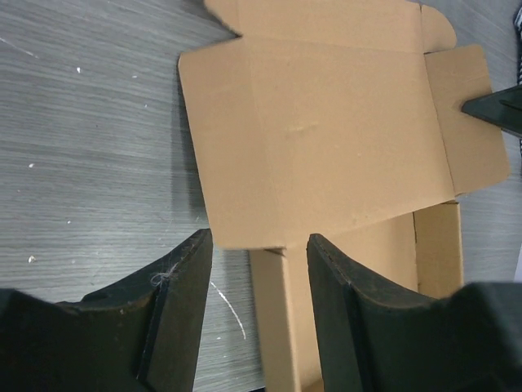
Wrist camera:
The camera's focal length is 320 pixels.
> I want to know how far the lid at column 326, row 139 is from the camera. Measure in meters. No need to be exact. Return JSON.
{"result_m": 0.30}
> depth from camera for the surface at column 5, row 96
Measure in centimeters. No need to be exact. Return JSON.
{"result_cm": 20}
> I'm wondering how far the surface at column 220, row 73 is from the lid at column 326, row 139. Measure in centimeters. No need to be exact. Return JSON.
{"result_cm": 11}
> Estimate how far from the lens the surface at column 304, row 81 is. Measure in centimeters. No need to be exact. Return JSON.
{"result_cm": 29}
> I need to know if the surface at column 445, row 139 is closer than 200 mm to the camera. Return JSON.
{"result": false}
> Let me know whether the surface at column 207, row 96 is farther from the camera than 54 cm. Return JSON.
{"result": false}
